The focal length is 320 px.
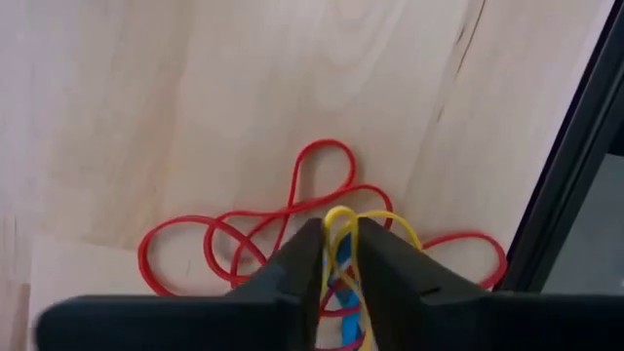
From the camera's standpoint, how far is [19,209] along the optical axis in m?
0.112

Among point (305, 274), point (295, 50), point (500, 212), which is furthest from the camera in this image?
point (500, 212)

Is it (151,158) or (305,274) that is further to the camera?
(151,158)

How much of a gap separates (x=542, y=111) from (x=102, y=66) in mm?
155

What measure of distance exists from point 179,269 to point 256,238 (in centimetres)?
3.3

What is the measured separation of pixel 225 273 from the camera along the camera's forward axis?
12.1 cm

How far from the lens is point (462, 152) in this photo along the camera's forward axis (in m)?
0.118

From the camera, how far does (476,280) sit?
0.132 metres

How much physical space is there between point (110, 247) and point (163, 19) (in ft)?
0.275

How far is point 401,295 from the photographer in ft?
0.214

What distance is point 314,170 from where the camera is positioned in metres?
0.116

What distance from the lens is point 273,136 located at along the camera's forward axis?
11.2 cm

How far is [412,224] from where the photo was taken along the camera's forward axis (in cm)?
12.4

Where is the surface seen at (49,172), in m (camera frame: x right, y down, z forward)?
(-0.093, -0.002, 0.109)

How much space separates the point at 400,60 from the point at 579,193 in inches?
3.60

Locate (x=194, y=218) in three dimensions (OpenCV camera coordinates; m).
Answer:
(-0.044, 0.015, 0.116)

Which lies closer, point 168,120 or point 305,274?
point 305,274

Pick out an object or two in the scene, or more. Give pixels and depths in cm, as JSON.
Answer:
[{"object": "black frame rail", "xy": [571, 185], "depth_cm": 12.5}]
